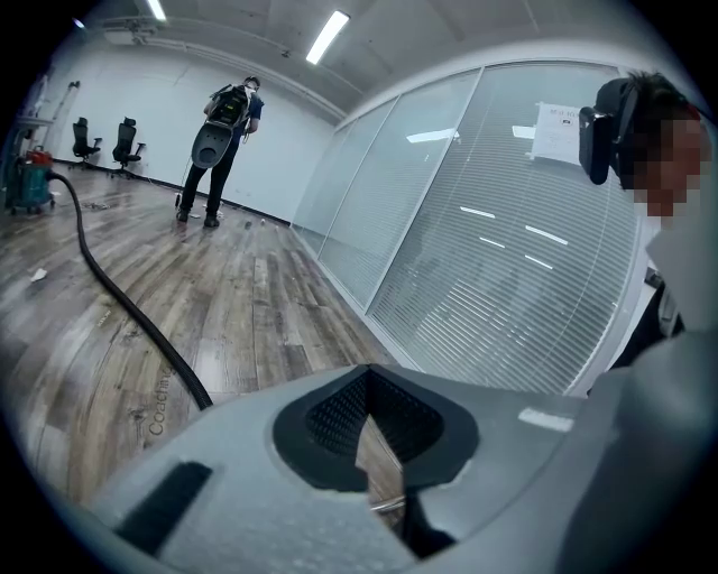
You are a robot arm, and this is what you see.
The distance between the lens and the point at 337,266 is 168 cm.
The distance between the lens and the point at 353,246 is 152 cm.
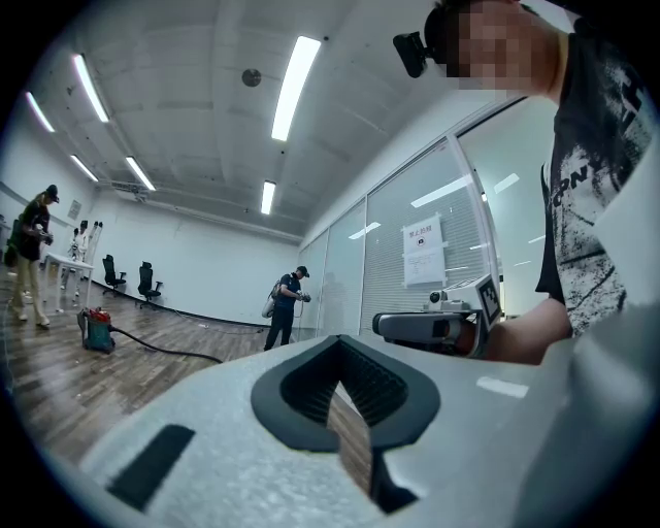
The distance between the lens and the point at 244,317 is 384 cm.
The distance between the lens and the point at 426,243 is 103 cm.
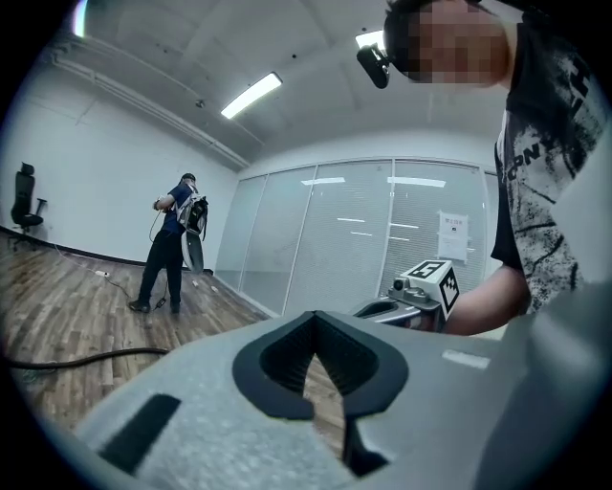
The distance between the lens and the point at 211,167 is 263 cm.
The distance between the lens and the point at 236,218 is 288 cm.
